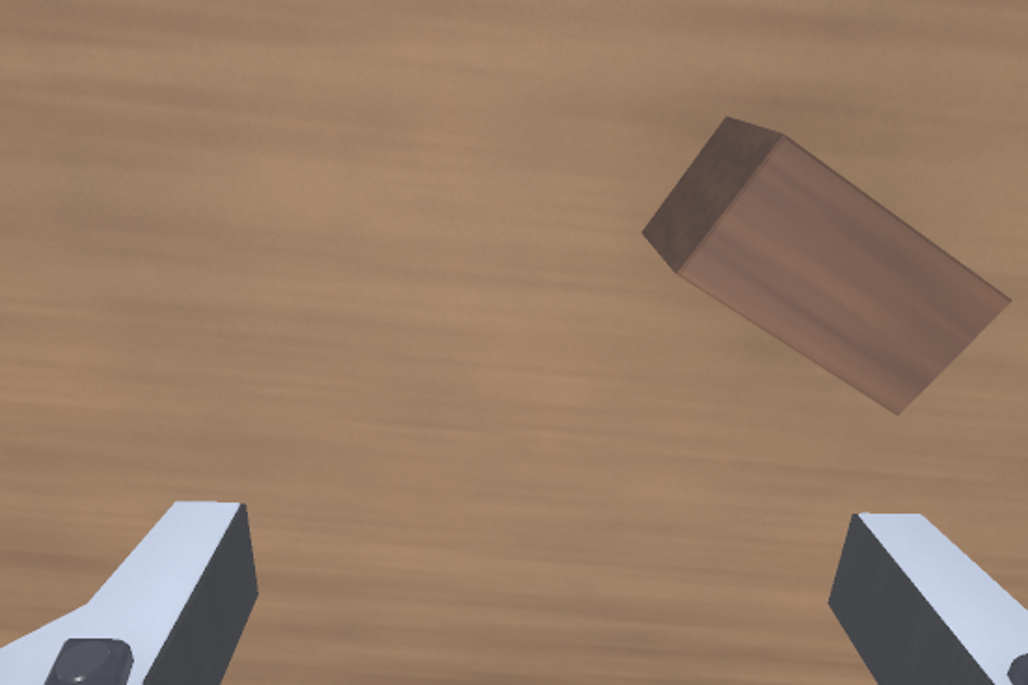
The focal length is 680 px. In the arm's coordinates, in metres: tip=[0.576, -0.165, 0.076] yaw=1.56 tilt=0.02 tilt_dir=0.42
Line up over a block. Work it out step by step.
Block: pixel (820, 265)
Going straight down, the gripper lands at: (524, 379)
Offset right in the image ≈ 0.046 m
Offset up in the image ≈ 0.036 m
Image right, in the arm's axes = (cos(yaw), sin(yaw)) = (cos(1.56), sin(1.56)) = (0.011, 1.000)
Image up, in the arm's axes = (-sin(yaw), cos(yaw)) = (-1.000, 0.011)
Move = offset right × image right + offset up × image up = 0.046 × (0.011, 1.000) + 0.036 × (-1.000, 0.011) = (-0.035, 0.046) m
Target = tip + move = (0.576, -0.165) + (-0.035, 0.046) = (0.541, -0.119) m
Length of the move = √((-0.035)² + 0.046²) = 0.058 m
Lined up already (within 0.02 m)? 0.058 ≥ 0.02, so no
